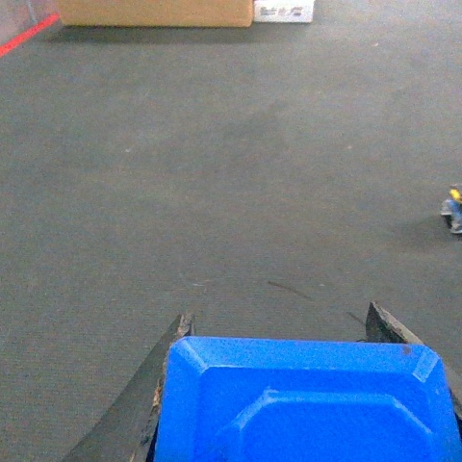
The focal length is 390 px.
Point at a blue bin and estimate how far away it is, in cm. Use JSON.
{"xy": [258, 399], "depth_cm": 6.0}
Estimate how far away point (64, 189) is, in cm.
44.2
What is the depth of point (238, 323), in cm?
30.3
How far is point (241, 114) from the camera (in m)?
0.571
